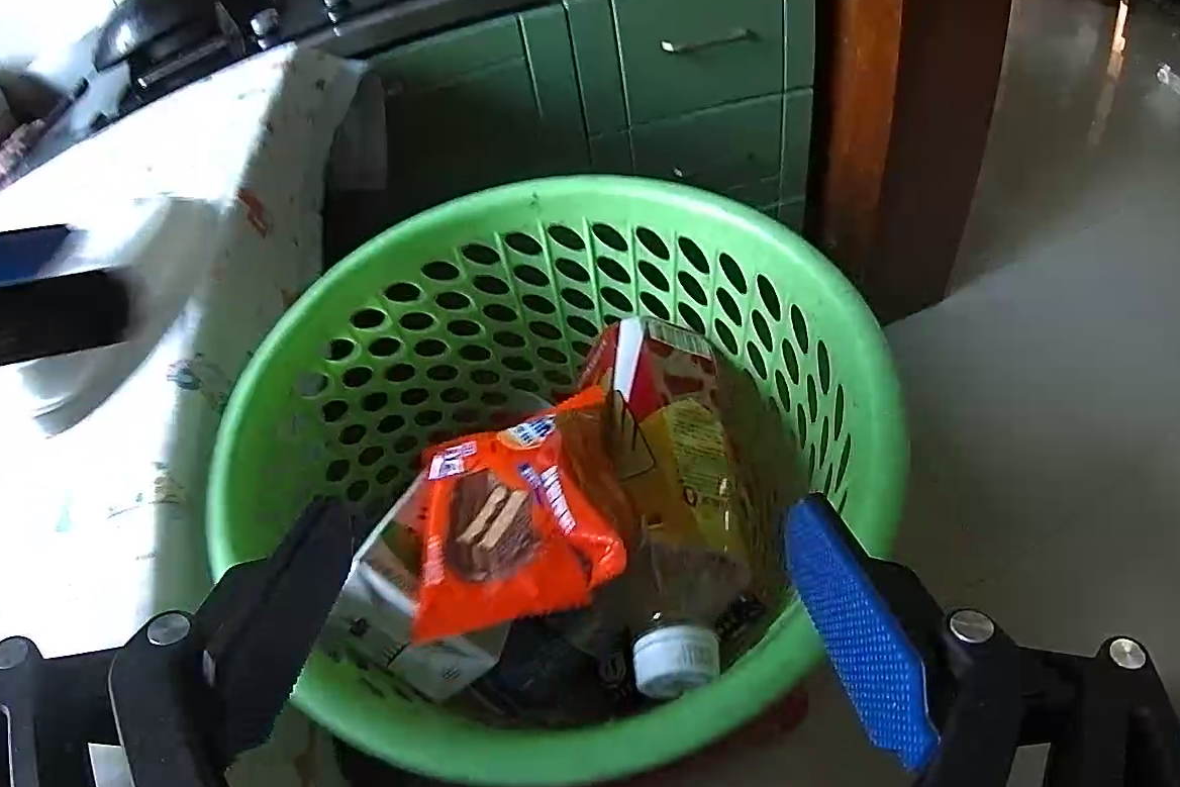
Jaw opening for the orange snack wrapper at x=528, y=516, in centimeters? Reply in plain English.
The span of the orange snack wrapper at x=528, y=516 from edge to edge is 6.8 cm.
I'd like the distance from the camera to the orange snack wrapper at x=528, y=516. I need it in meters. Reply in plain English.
In camera coordinates, the orange snack wrapper at x=528, y=516 has a depth of 0.194 m.
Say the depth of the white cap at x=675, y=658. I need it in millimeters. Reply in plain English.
Relative to the camera, the white cap at x=675, y=658 sits at a depth of 190 mm.
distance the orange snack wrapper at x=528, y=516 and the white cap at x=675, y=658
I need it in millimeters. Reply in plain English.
The orange snack wrapper at x=528, y=516 and the white cap at x=675, y=658 are 71 mm apart.
